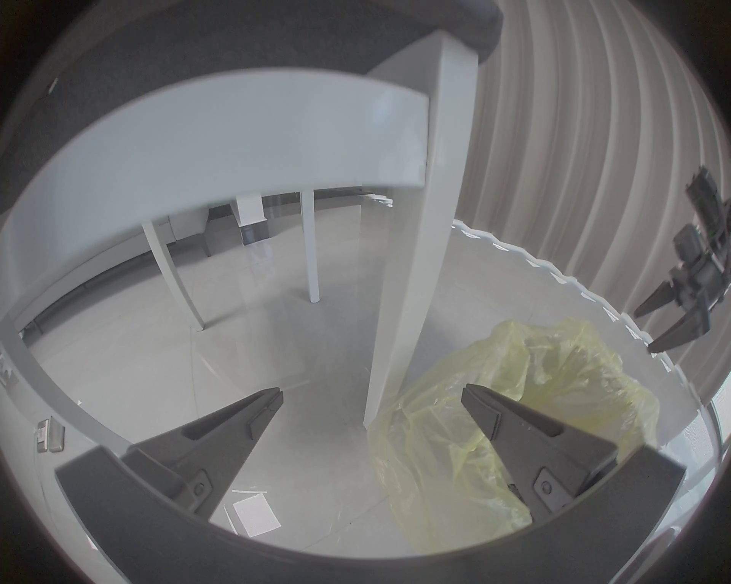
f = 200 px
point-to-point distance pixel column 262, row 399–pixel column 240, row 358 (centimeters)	40
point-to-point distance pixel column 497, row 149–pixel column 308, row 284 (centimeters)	128
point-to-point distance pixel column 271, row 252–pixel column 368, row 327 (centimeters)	59
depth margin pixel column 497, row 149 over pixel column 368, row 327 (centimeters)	35
